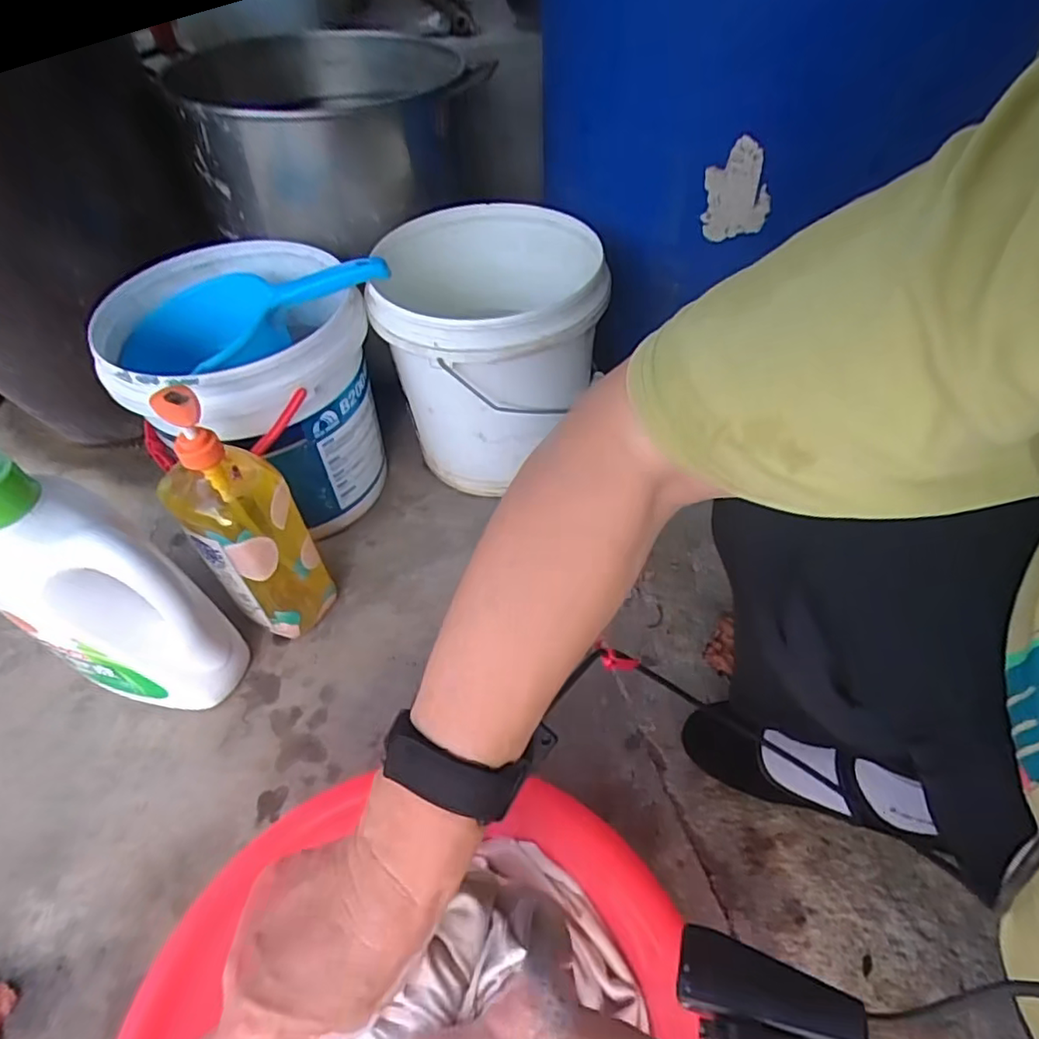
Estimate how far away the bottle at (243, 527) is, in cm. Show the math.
Endpoints: (151, 395), (318, 624)
Physical span ≈ 26.9 cm
Span in the image = √((318 - 151)² + (624 - 395)²) = 283 px
Focal length ≈ 620 px
Distance from the camera = focal length · physical span / span in the image = 620 · 26.9 / 283 = 58.9 cm
